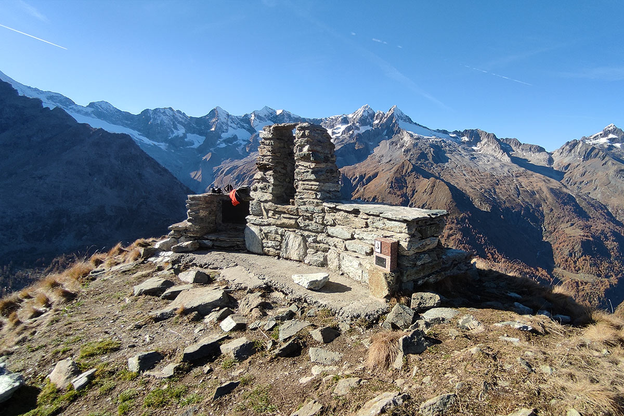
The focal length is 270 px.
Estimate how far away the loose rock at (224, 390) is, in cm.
372.6
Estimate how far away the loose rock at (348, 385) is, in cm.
347.0
